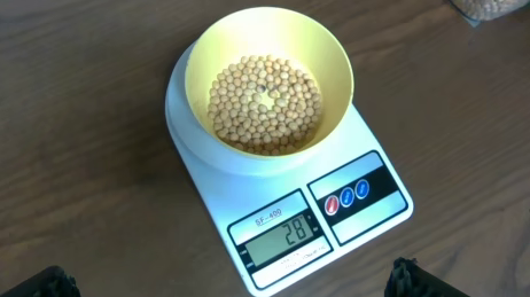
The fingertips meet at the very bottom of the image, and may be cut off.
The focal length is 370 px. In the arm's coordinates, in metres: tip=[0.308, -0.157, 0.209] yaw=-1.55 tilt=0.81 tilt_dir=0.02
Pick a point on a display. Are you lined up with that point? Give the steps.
Display: pixel (277, 241)
Where the gripper would land if lowered vertically: (229, 293)
Offset right in the picture ≈ 0.036 m
Offset up in the picture ≈ 0.039 m
Picture right, in the arm's axes = (cos(yaw), sin(yaw)) = (cos(-1.55), sin(-1.55)) = (0.021, -1.000)
Picture up, in the arm's axes = (-sin(yaw), cos(yaw)) = (1.000, 0.021)
Move = offset right * picture right + offset up * picture up = 0.036 * (0.021, -1.000) + 0.039 * (1.000, 0.021) = (0.040, -0.035) m
Target = tip + move = (0.308, -0.157) + (0.040, -0.035) = (0.348, -0.192) m
Distance to move = sqrt(0.040^2 + (-0.035)^2) = 0.053 m
Lined up (within 0.02 m)? 0.053 >= 0.02, so no
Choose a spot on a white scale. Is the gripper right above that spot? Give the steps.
White scale: pixel (296, 212)
Where the gripper would land if lowered vertically: (229, 293)
Offset right in the picture ≈ 0.052 m
Offset up in the picture ≈ 0.061 m
Picture right, in the arm's axes = (cos(yaw), sin(yaw)) = (cos(-1.55), sin(-1.55)) = (0.021, -1.000)
Picture up, in the arm's axes = (-sin(yaw), cos(yaw)) = (1.000, 0.021)
Move = offset right * picture right + offset up * picture up = 0.052 * (0.021, -1.000) + 0.061 * (1.000, 0.021) = (0.062, -0.051) m
Target = tip + move = (0.308, -0.157) + (0.062, -0.051) = (0.370, -0.208) m
Distance to move = sqrt(0.062^2 + (-0.051)^2) = 0.080 m
Lined up (within 0.02 m)? 0.080 >= 0.02, so no
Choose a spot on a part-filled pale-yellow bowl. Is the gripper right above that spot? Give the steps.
Part-filled pale-yellow bowl: pixel (264, 30)
Where the gripper would land if lowered vertically: (229, 293)
Offset right in the picture ≈ 0.024 m
Offset up in the picture ≈ 0.196 m
Picture right, in the arm's axes = (cos(yaw), sin(yaw)) = (cos(-1.55), sin(-1.55)) = (0.021, -1.000)
Picture up, in the arm's axes = (-sin(yaw), cos(yaw)) = (1.000, 0.021)
Move = offset right * picture right + offset up * picture up = 0.024 * (0.021, -1.000) + 0.196 * (1.000, 0.021) = (0.197, -0.020) m
Target = tip + move = (0.308, -0.157) + (0.197, -0.020) = (0.505, -0.177) m
Distance to move = sqrt(0.197^2 + (-0.020)^2) = 0.198 m
Lined up (within 0.02 m)? 0.198 >= 0.02, so no
